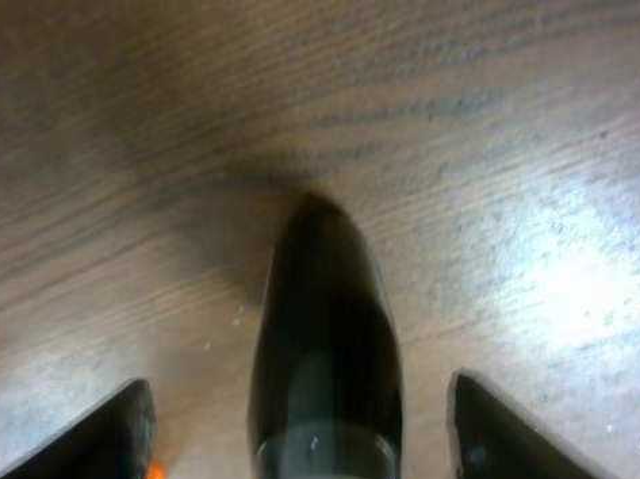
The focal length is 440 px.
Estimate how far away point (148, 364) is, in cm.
17.6
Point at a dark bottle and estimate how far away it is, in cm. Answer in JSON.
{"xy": [325, 403], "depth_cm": 7.6}
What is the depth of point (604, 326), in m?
0.158
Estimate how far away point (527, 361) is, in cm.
16.6
